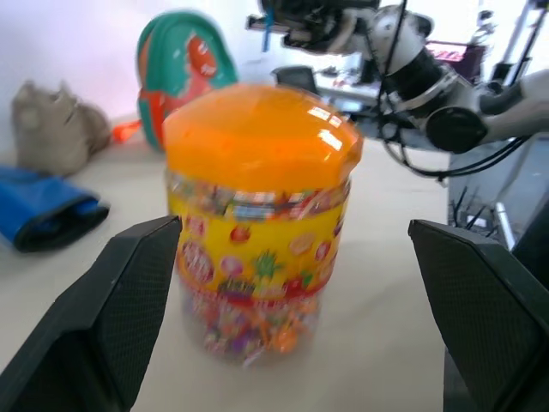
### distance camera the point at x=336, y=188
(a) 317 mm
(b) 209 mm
(b)

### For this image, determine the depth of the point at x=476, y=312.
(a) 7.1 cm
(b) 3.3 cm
(a)

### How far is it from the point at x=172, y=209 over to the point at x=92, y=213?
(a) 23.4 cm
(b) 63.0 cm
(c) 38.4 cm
(a)

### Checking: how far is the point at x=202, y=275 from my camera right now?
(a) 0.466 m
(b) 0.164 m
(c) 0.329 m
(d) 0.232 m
(d)

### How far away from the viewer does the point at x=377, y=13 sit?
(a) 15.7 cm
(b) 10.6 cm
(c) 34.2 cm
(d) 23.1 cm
(c)

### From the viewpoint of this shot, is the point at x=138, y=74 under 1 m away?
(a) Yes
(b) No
(a)

